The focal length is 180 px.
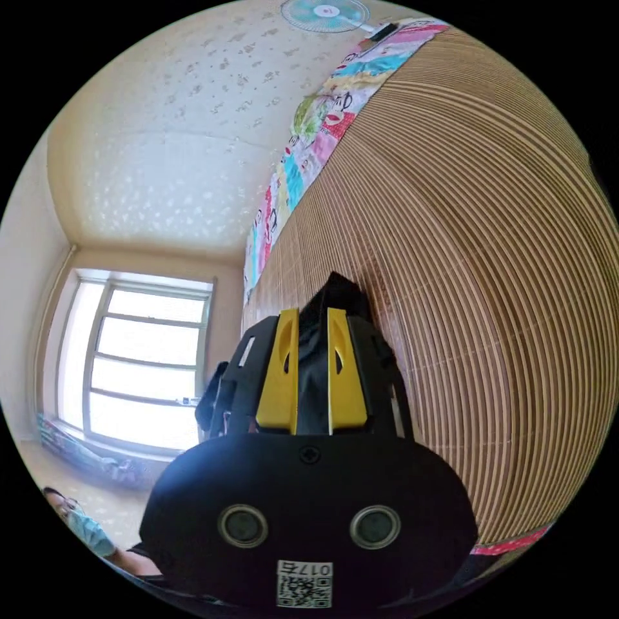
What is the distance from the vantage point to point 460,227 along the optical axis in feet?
0.424

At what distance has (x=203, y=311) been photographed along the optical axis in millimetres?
1714

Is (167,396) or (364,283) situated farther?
(167,396)

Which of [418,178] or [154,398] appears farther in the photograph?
[154,398]

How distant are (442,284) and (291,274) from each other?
1.344ft

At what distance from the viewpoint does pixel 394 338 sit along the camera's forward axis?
0.649ft

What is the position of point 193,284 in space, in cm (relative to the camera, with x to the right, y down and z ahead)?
(-118.9, -32.0, 163.9)

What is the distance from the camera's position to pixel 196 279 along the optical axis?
1.600m

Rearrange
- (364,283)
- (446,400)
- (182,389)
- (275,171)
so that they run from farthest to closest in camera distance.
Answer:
1. (182,389)
2. (275,171)
3. (364,283)
4. (446,400)

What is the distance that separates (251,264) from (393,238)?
113.0cm

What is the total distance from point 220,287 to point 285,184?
4.158 ft

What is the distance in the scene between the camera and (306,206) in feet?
1.537

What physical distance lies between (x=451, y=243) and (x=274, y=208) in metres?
0.877

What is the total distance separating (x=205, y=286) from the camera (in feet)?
5.554

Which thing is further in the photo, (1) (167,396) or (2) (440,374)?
(1) (167,396)

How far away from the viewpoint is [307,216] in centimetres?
45.2

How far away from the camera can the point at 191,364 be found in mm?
1460

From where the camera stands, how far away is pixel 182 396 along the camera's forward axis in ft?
4.274

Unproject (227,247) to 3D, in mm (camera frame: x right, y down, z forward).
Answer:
(-805, -676, 1614)

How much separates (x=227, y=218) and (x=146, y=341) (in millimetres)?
1380

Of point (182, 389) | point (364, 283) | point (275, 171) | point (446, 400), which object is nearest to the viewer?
point (446, 400)

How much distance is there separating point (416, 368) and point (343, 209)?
0.308m

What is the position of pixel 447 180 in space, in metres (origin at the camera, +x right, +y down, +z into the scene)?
(0.158, -0.153, 0.133)
